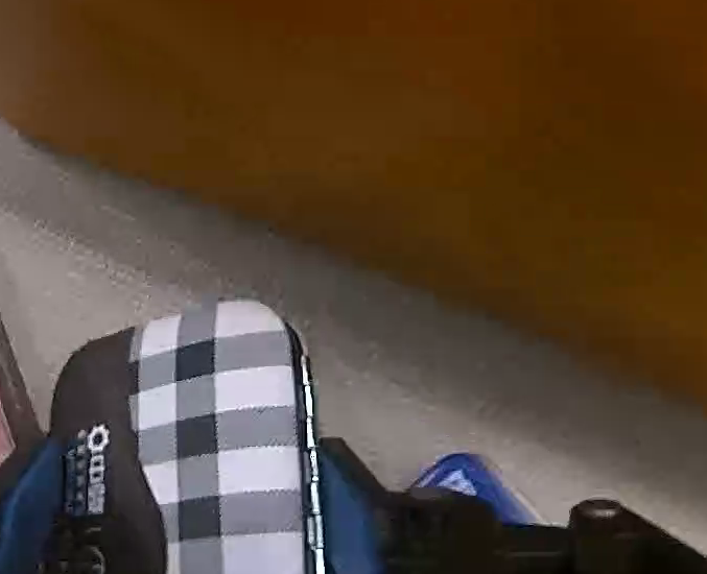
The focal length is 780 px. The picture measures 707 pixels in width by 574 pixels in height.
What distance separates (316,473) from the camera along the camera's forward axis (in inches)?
4.50

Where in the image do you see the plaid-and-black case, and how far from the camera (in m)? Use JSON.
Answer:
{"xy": [202, 465], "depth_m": 0.115}

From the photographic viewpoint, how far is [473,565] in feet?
0.267

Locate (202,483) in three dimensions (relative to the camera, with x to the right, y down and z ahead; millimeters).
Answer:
(-22, 30, 114)

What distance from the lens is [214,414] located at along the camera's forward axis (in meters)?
0.118

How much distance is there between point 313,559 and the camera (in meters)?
0.108

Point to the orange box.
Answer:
(410,39)

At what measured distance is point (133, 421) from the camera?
0.120m

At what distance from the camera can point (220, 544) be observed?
0.359ft

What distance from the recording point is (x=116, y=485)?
11.6 cm

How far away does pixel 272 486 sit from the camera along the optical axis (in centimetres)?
11.2

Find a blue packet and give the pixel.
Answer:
(464, 488)

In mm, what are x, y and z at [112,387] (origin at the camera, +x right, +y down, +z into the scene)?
(-40, 17, 123)
